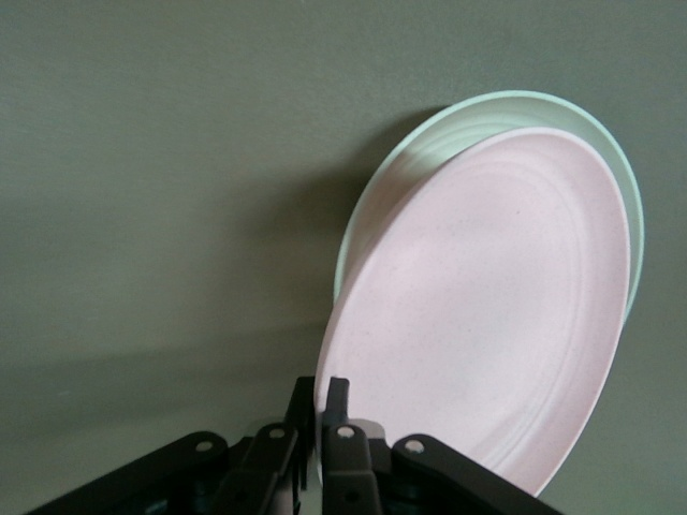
which is deeper the point at 653,458 or the pink plate @ 483,311 point at 653,458
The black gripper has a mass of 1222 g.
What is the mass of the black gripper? The black gripper has a mass of 1222 g.
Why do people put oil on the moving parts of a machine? Oil reduces friction, so the parts move smoothly and wear out more slowly.
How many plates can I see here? There are two plates in view.
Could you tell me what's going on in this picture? A black gripper is at the edge of a tilted pale pink plate. Behind it is a pale green plate, partly hidden, against a plain grey-green surface with soft shadows to the left.
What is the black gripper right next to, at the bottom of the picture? The edge of the pink plate
